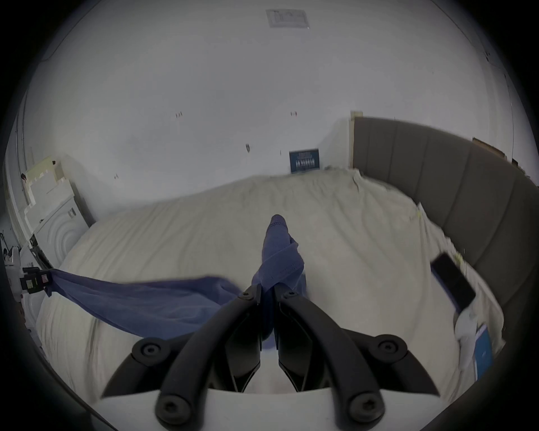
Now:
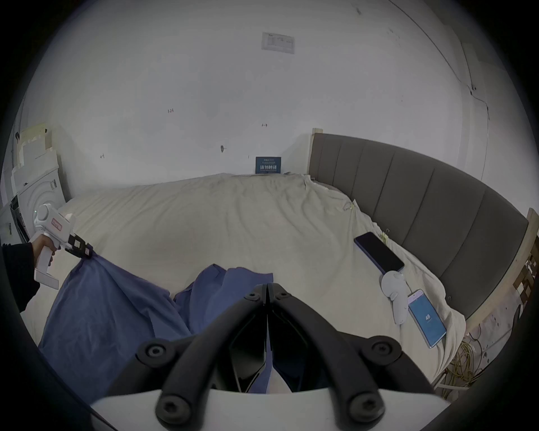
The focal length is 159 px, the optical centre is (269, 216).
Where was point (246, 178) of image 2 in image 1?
[282, 181]
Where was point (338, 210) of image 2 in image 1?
[405, 220]
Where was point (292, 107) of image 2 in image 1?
[322, 89]
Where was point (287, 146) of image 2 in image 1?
[323, 135]
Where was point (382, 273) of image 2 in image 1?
[457, 310]
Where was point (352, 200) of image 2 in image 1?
[417, 204]
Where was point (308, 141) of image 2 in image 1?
[347, 127]
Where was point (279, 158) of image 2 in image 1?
[316, 151]
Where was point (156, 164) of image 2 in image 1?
[176, 176]
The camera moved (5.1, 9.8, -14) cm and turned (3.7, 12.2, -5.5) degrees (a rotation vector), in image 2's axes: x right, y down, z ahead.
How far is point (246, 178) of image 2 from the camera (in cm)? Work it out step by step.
Same point in image 1: (282, 181)
Lens distortion: small
Corrected for the turn = (282, 181) rotated by (-3.7, -12.2, 5.5) degrees = (251, 191)
Disparity in y = 191 - 178 = 13 px
Pixels from centre = 191 - 216 = -25 px
Depth = (focal length * move down - pixels from centre * move ahead) / disparity = (159 * 9.8 - (-25) * (-14)) / 13 = (1558.2 - 350) / 13 = 1208.2 / 13 = 92.9 cm
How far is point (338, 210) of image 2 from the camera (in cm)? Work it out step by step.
Same point in image 1: (405, 220)
Lens distortion: too large to triangulate
Depth by eye: about 58.4 cm
